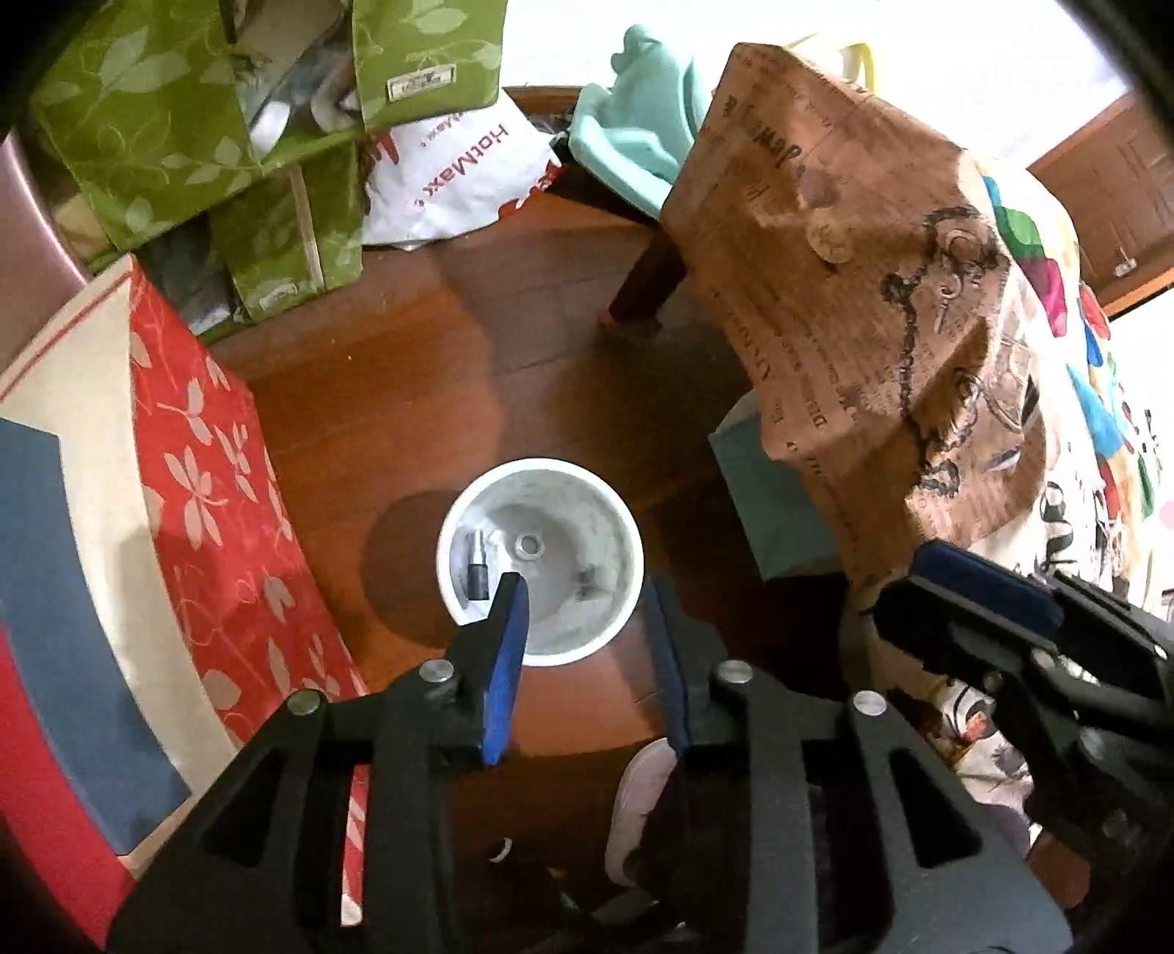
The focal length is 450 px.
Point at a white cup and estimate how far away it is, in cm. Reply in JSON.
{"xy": [541, 561], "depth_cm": 54.9}
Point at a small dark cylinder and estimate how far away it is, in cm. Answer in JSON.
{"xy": [475, 569], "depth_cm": 52.1}
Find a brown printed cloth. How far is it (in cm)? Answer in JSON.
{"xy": [866, 279], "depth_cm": 27.4}
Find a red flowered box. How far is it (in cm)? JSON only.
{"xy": [213, 470], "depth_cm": 29.3}
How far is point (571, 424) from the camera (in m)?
0.625
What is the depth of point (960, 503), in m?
0.267
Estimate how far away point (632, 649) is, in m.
0.576
